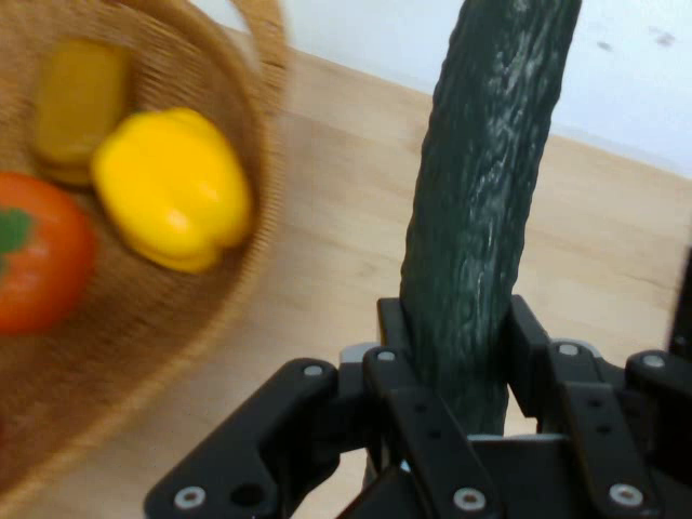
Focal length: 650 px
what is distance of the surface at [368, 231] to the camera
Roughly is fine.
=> 41 centimetres
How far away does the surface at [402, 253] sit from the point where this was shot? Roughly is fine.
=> 41 centimetres
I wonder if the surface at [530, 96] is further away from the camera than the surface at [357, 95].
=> No
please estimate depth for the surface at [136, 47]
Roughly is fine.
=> 40 centimetres
